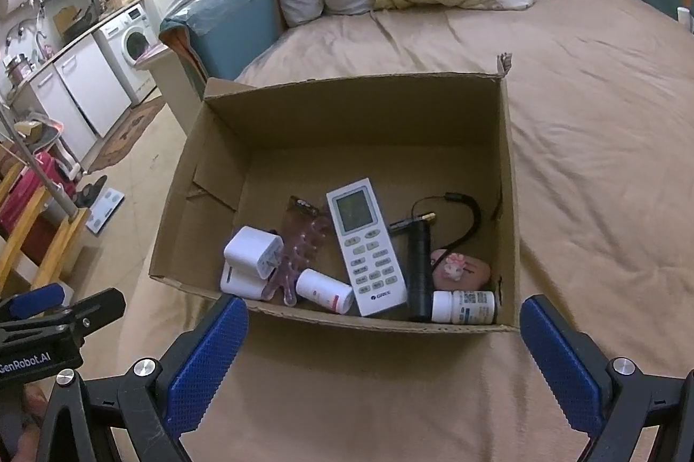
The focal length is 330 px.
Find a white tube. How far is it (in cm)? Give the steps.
Position in the image: (325, 290)
Opposite edges: (297, 279), (352, 303)
Span in the image = sqrt((352 - 297)^2 + (303 - 279)^2) = 60 px
Physical span ≈ 5.1 cm
Distance = focal length * physical span / span in the image = 330 * 5.1 / 60 = 28.0 cm
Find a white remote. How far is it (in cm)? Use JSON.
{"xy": [368, 248], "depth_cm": 27.6}
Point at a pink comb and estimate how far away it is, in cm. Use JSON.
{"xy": [301, 256], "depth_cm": 29.1}
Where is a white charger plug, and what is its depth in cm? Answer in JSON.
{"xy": [250, 253], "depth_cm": 26.8}
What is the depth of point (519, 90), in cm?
45.8
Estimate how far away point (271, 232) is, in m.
0.313
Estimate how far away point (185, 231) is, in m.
0.261
